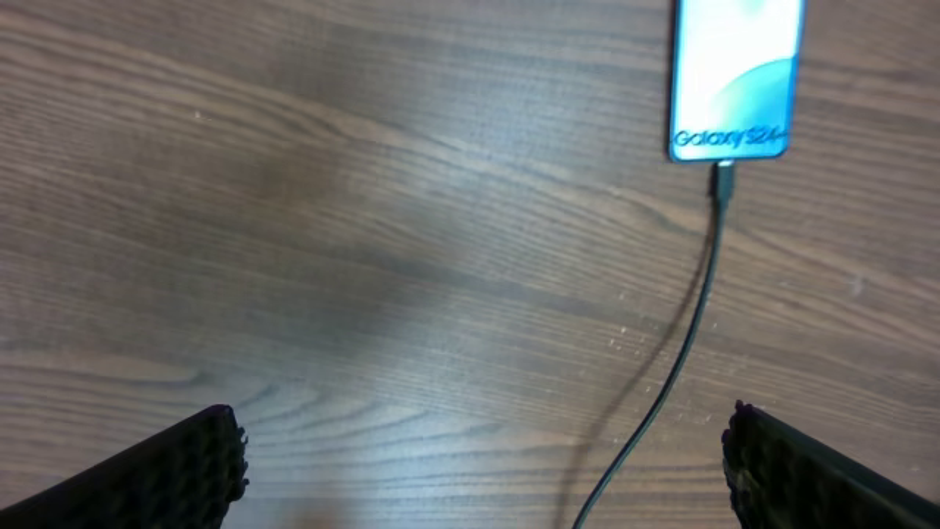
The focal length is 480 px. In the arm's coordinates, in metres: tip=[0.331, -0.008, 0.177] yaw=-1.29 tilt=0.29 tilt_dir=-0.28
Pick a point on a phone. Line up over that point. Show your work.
Phone: at (739, 36)
Spot straight below the gripper: (417, 256)
Error right in the picture ≈ 0.179 m
Error up in the picture ≈ 0.125 m
Picture right, in the arm's axes = (cos(yaw), sin(yaw)) = (cos(-1.29), sin(-1.29)) = (0.277, -0.961)
Picture up, in the arm's axes = (-sin(yaw), cos(yaw)) = (0.961, 0.277)
Move = error right × picture right + error up × picture up = 0.179 × (0.277, -0.961) + 0.125 × (0.961, 0.277) = (0.170, -0.137) m
Target = tip + move = (0.331, -0.008) + (0.170, -0.137) = (0.501, -0.145) m
Distance to move = √(0.170² + (-0.137)²) = 0.218 m
Lined up to begin with (within 0.02 m)? 0.218 ≥ 0.02, so no
